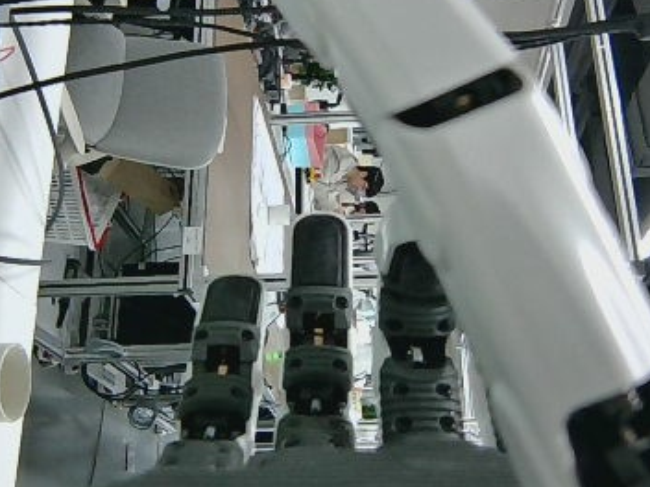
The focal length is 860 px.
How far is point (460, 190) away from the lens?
0.116 metres

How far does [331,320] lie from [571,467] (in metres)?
0.160

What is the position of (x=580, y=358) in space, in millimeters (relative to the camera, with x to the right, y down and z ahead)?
(31, 14, 106)

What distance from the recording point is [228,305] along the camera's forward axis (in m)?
0.265

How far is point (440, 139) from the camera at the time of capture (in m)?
0.118

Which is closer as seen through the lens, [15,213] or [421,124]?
[421,124]

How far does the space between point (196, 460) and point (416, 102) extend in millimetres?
133

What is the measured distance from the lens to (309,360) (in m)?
0.251

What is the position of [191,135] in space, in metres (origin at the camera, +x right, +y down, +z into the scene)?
(-0.289, -0.234, 1.845)

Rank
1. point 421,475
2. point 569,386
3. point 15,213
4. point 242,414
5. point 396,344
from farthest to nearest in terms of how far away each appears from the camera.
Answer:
point 15,213, point 242,414, point 396,344, point 421,475, point 569,386

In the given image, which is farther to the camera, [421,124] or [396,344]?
[396,344]

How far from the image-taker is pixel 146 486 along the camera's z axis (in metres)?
0.128

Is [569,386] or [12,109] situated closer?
[569,386]

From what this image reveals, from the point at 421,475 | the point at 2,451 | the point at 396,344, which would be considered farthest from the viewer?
the point at 2,451

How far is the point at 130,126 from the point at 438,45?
1795mm

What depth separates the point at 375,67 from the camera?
125 millimetres

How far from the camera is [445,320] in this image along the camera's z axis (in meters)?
0.202

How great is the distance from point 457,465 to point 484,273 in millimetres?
42

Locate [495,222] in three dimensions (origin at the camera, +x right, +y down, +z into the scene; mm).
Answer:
(22, -3, 113)

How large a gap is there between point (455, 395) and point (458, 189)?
0.099 m

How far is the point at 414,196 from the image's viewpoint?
121 mm

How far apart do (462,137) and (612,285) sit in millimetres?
28

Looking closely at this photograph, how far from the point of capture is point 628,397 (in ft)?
0.339
